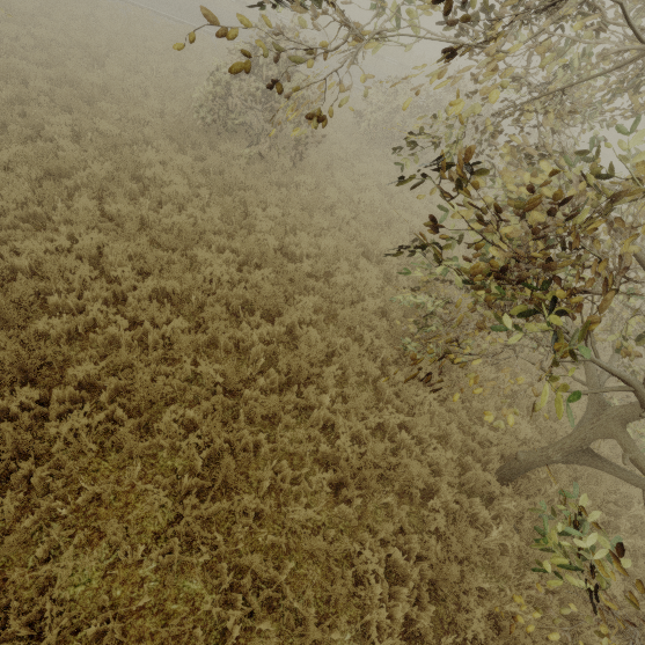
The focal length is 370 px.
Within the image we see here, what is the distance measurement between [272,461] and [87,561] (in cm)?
243

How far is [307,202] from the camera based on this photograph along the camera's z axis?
10596mm

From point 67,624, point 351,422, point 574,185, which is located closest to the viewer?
point 574,185

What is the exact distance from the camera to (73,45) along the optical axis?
13725 millimetres

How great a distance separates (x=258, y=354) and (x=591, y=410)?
518 cm

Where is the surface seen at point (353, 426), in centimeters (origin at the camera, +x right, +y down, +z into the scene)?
(52, 169, 607)

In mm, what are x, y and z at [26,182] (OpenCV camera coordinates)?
(-6206, -2951, 7884)

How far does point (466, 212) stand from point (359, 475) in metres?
4.08

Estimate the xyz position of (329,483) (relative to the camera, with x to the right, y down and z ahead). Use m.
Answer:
(0.11, 2.47, 5.77)

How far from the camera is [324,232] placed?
10.2 m

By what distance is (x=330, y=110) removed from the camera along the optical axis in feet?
7.47

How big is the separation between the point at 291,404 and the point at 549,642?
4.86 meters

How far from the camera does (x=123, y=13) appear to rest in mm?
18588

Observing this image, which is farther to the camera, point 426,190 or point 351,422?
point 426,190

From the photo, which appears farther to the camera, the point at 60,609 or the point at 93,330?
the point at 93,330

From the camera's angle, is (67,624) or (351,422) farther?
(351,422)

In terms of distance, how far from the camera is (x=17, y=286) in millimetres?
5968

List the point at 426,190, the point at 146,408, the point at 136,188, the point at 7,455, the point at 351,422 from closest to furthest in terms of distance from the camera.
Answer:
1. the point at 7,455
2. the point at 146,408
3. the point at 351,422
4. the point at 136,188
5. the point at 426,190

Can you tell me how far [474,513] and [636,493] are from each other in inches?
134

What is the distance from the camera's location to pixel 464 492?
6281mm

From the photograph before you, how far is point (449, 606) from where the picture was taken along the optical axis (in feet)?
15.4

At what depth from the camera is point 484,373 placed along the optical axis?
733cm

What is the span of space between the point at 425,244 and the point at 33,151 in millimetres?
9327
